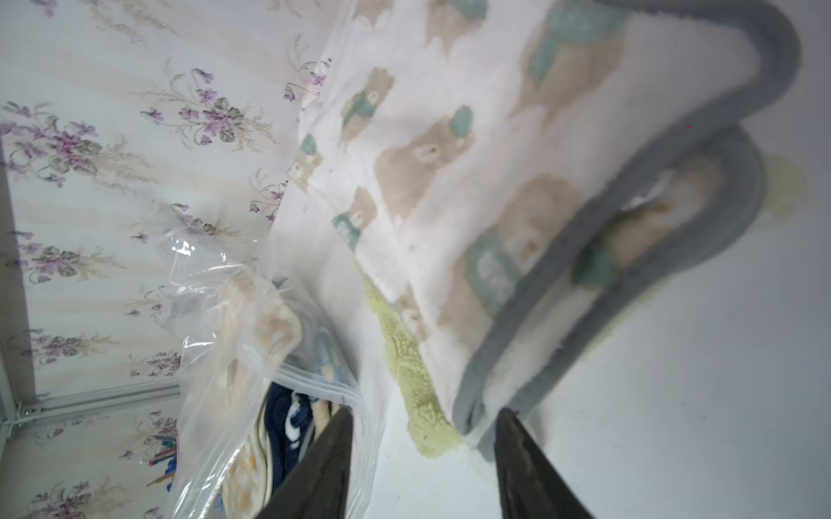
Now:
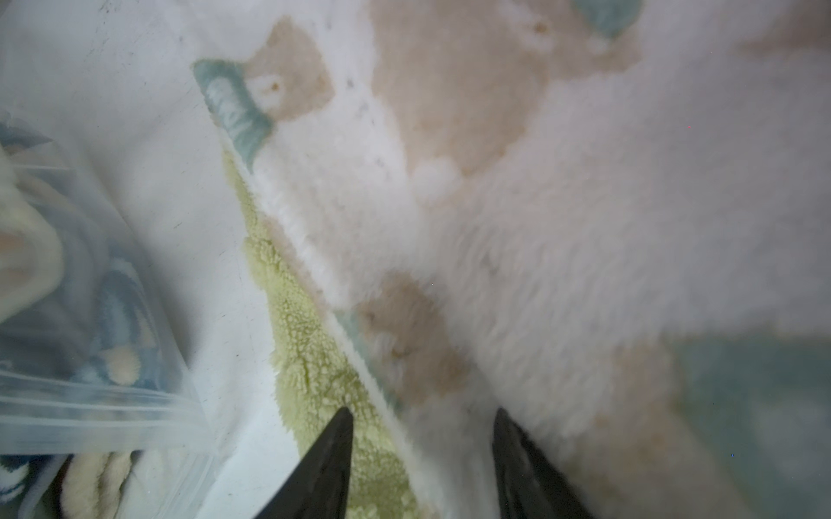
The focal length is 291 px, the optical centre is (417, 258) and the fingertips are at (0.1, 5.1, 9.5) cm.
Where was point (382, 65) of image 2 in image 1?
[382, 191]
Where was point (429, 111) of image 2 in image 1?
[397, 200]
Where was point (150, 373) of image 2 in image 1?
[339, 377]
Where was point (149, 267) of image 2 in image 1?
[333, 329]
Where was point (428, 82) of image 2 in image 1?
[393, 190]
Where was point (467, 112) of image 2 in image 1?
[403, 196]
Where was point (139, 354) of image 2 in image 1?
[334, 368]
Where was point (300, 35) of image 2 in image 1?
[363, 191]
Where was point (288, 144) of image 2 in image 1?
[366, 237]
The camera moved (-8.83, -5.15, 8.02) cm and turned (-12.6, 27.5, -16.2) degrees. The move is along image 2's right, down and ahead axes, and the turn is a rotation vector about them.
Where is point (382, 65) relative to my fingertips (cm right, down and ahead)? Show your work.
Match in image 1: (382, 191)
Lens distortion: small
Without the rotation = (382, 191) rotated by (12.6, -27.5, 16.2) degrees = (248, 65)
Shift in x = 248 - 382 = -134 px
Pixels from centre = 248 - 417 = -169 px
Depth = (focal length * move right - pixels from centre * move ahead) / shift = (291 * (-8.83) - (-169) * 8.02) / (-134) = (-2569.53 - (-1355.38)) / (-134) = -1214.15 / (-134) = 9.1 cm
Right of the camera ≈ -1.1 cm
Down from the camera ≈ -5.6 cm
From the fingertips = (right, down, depth) - fingertips = (-1.1, -5.6, 9.1) - (0.1, 5.1, 9.5) = (-1.2, -10.7, -0.4) cm
Would closing now pinch that exact spot? no
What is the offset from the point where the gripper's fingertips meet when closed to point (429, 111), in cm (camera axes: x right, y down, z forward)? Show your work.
Match in image 1: (397, 200)
Lens distortion: small
Without the rotation = (397, 200) rotated by (12.6, -27.5, 16.2) degrees = (266, 86)
Shift in x = 266 - 429 = -163 px
Pixels from centre = 266 - 417 = -151 px
Depth = (focal length * move right - pixels from centre * move ahead) / shift = (291 * (-8.83) - (-151) * 8.02) / (-163) = (-2569.53 - (-1211.02)) / (-163) = -1358.51 / (-163) = 8.3 cm
Right of the camera ≈ 0.3 cm
Down from the camera ≈ -3.9 cm
From the fingertips = (right, down, depth) - fingertips = (0.3, -3.9, 8.3) - (0.1, 5.1, 9.5) = (0.2, -9.0, -1.2) cm
Would closing now pinch that exact spot? no
